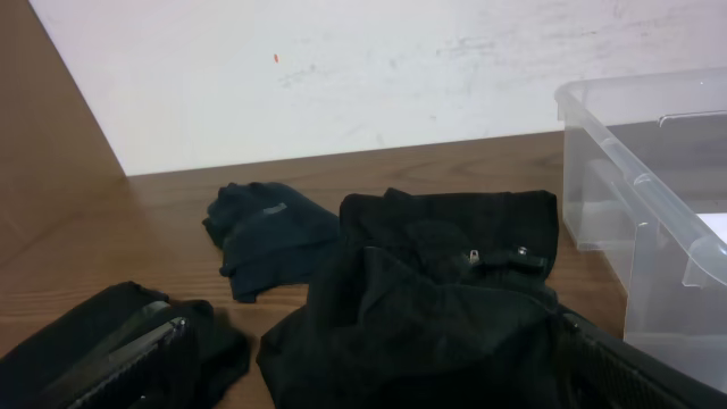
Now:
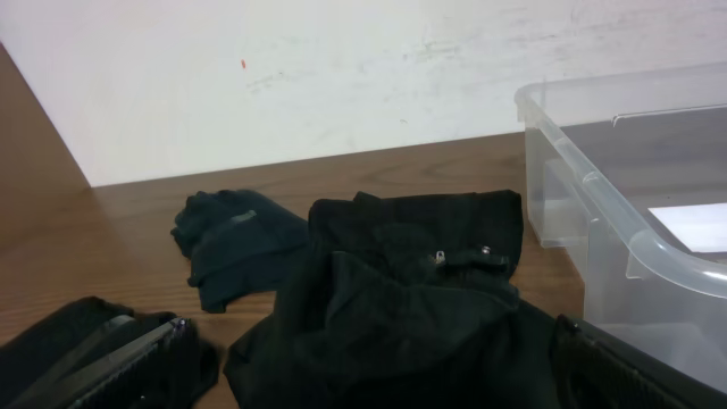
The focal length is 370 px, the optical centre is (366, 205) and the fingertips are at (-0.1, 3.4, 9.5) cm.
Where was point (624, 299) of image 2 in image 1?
[671, 306]
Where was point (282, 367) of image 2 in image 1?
[316, 360]
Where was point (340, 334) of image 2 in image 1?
[374, 330]
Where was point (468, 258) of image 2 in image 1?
[505, 258]
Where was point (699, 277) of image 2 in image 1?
out of view
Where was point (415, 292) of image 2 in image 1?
[449, 291]
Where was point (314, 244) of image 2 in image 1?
[345, 239]
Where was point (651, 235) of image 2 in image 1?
[714, 241]
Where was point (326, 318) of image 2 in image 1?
[359, 313]
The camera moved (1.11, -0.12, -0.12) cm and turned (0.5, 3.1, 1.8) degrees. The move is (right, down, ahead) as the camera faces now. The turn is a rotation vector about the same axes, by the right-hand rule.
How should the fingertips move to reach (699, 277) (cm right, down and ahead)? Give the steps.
Match in image 1: out of view, so can't triangulate
Depth by eye ≈ 14.0 cm
Right of the camera ≈ 12.8 cm
Down from the camera ≈ 2.8 cm
Offset = (right, down, depth) - fingertips = (12.8, 2.8, 14.0) - (-0.1, 3.4, 9.5) = (12.9, -0.6, 4.5) cm
Between the fingers? no
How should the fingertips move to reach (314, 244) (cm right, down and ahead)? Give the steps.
Match in image 1: (345, 239)
Lens distortion: small
Without the rotation = (345, 239) rotated by (-0.5, -3.1, -1.8) degrees = (326, 243)
Disparity in x = 326 - 314 = 12 px
Pixels from centre = 326 - 366 = -40 px
Depth = (focal length * move right - pixels from centre * move ahead) / disparity = (370 * 1.11 - (-40) * (-0.12)) / 12 = (410.7 - 4.8) / 12 = 405.9 / 12 = 33.8 cm
Right of the camera = (x - centre x) * depth / focal length = (314 - 366) * 33.8 / 370 = -4.8 cm
Down from the camera = (y - centre y) * depth / focal length = (244 - 205) * 33.8 / 370 = 3.6 cm
Offset = (right, down, depth) - fingertips = (-4.8, 3.6, 33.8) - (-0.1, 3.4, 9.5) = (-4.7, 0.2, 24.3) cm
Between the fingers? no
